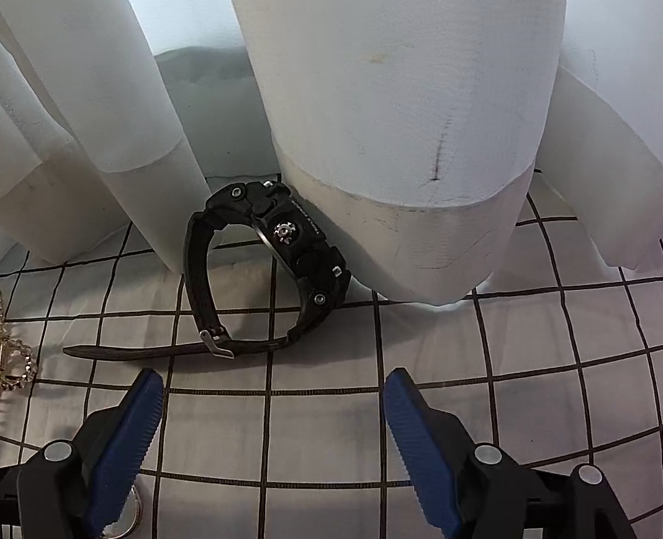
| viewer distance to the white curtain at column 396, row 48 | 6.8 cm |
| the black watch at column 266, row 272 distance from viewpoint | 18.3 cm |
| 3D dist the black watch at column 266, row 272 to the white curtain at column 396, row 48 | 13.2 cm |
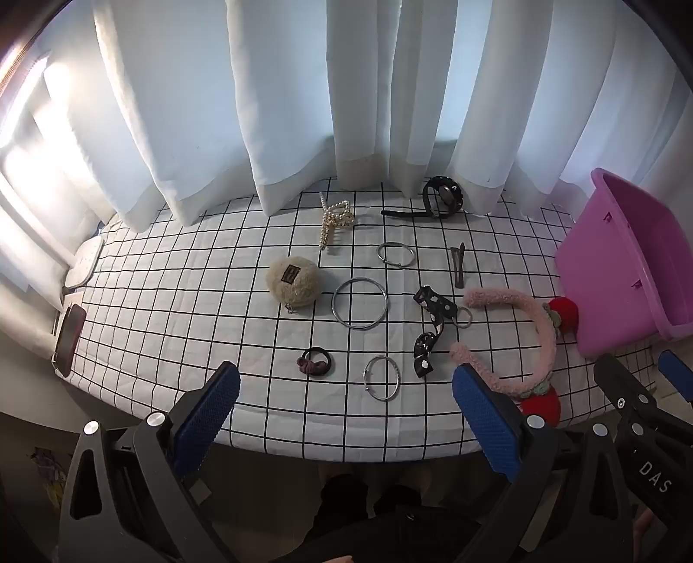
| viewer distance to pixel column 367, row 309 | 34.0 cm |
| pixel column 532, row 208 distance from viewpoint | 37.7 cm |
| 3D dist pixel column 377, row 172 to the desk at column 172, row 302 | 39.9 cm |
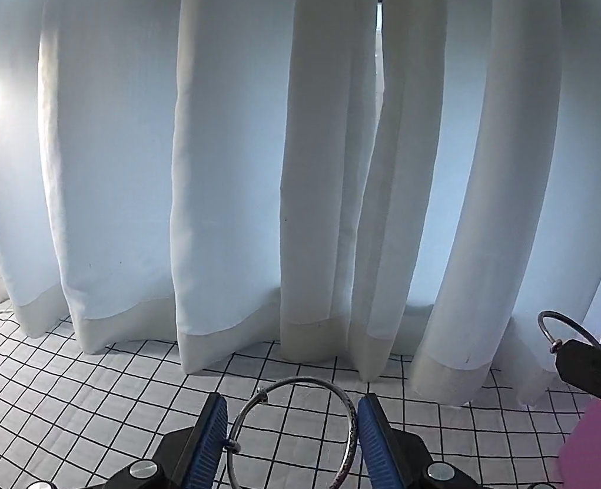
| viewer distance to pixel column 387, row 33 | 30.1 cm |
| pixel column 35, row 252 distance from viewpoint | 45.6 cm |
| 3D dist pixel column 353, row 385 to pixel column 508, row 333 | 23.7 cm |
